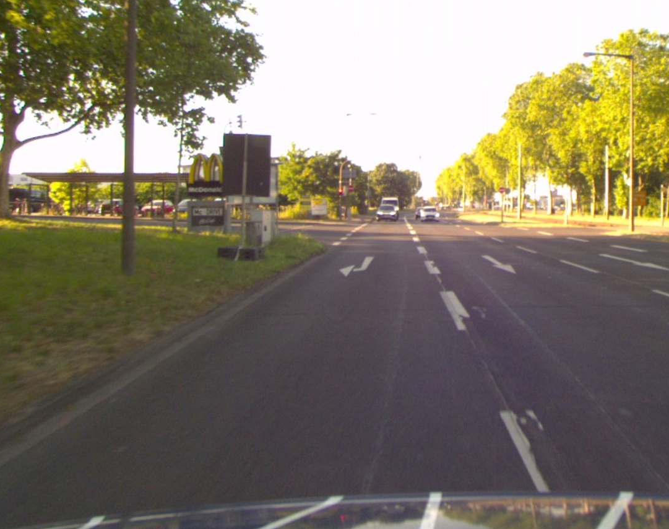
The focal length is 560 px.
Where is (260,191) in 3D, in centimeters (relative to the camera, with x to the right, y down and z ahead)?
(-172, -190, 1480)

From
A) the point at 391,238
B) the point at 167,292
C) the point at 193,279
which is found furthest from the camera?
the point at 391,238

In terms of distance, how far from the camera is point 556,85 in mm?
67880

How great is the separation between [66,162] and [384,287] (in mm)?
45511

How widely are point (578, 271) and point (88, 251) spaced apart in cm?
1197

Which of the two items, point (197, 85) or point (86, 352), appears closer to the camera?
point (86, 352)

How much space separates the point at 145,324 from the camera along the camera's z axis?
8.04 m

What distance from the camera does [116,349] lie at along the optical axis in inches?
267

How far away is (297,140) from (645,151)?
3402 centimetres

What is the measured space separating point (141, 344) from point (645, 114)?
5323cm

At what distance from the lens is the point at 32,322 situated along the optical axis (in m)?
7.87

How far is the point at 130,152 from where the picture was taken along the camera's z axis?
35.2ft

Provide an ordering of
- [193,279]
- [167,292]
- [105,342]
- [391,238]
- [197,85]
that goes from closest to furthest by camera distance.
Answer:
[105,342] → [167,292] → [193,279] → [197,85] → [391,238]

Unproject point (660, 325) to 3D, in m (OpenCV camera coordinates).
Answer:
(4.76, 0.91, 7.59)

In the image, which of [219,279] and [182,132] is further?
[182,132]

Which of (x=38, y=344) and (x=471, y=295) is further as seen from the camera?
(x=471, y=295)

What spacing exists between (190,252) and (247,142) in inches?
128

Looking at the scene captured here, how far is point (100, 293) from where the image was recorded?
9.70 m

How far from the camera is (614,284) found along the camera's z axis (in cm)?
1169

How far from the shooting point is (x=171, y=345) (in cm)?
718

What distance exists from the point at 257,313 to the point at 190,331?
1838 mm

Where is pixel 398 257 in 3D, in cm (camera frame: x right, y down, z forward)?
(224, -25, 1842)

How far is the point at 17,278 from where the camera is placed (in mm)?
10115
